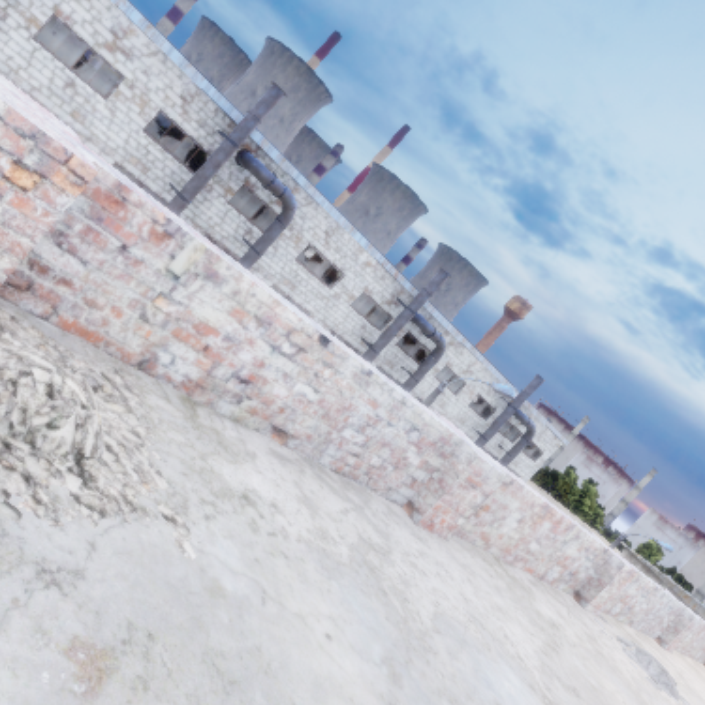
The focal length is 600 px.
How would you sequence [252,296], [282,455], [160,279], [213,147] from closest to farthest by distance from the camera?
[160,279] < [252,296] < [282,455] < [213,147]

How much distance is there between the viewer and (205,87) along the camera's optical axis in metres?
20.7

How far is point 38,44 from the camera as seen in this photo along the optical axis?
17635 millimetres

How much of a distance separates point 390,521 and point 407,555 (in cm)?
41

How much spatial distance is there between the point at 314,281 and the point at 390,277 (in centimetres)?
439

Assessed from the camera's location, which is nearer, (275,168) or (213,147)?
(213,147)

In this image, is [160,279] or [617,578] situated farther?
[617,578]

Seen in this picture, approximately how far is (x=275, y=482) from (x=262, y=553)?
2.77 feet

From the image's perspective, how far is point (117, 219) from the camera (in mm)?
2845

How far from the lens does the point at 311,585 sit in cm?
294

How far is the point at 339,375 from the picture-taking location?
4.22 metres

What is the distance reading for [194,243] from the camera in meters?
3.13

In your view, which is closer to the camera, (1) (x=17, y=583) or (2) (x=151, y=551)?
(1) (x=17, y=583)

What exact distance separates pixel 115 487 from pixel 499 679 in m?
2.77

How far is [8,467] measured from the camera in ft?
6.28

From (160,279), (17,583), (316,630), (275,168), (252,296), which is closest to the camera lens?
(17,583)

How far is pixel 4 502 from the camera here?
1791mm

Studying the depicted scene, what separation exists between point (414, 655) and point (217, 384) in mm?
1803

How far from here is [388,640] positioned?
3131 millimetres

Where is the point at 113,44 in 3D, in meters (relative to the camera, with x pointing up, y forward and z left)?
(10.42, 18.70, 8.08)

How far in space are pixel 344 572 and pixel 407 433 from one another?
1741 millimetres

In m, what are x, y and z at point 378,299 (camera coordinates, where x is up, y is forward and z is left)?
(2.90, 31.20, -1.25)

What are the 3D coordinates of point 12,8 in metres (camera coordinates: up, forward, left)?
(10.63, 16.78, 10.52)
